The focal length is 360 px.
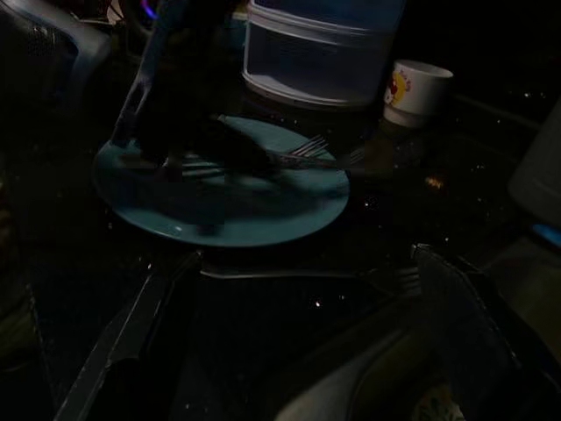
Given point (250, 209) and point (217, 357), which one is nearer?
point (217, 357)

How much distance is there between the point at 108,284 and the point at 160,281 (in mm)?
152

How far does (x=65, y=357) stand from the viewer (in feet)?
0.57

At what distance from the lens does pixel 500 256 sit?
1.164 ft

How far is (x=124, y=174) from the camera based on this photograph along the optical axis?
0.913 feet

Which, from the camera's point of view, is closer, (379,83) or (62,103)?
(62,103)

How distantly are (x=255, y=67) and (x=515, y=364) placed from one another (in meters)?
0.55

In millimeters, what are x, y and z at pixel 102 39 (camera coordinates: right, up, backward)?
(-103, 94, -202)

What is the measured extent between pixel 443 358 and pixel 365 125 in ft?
1.49

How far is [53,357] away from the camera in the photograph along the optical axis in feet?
0.56

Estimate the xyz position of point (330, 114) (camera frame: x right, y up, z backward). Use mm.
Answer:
(76, 133, -525)

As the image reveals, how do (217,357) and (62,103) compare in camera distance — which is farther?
(62,103)

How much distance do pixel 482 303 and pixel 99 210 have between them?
26.0 centimetres

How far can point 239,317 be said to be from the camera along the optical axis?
0.21 meters

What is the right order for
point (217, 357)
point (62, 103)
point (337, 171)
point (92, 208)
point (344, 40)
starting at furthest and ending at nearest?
point (344, 40), point (337, 171), point (92, 208), point (62, 103), point (217, 357)

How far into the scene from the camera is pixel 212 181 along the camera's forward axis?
0.987 feet

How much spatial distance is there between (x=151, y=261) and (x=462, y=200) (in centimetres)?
31.5

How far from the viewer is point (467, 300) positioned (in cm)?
8.1

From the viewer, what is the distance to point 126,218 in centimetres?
23.7

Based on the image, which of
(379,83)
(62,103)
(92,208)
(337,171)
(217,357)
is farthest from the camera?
(379,83)

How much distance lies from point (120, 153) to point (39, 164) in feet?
0.23

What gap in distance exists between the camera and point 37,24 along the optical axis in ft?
0.63

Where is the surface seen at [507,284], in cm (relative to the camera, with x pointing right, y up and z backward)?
(22.6, -8.0, -34.4)
